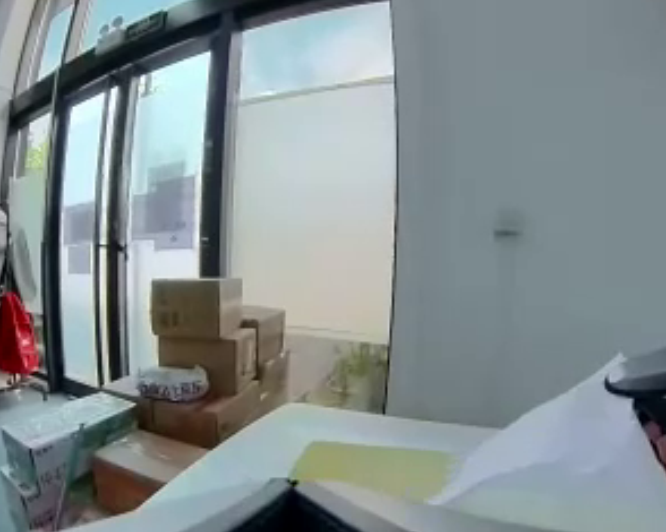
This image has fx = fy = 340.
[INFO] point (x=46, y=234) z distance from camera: 2.06 m.
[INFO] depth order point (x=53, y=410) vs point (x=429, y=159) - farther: Point (x=429, y=159).
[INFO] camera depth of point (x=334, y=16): 1.69 m.
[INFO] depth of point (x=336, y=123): 1.63 m.
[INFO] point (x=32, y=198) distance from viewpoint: 2.28 m.
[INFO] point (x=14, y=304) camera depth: 1.73 m.
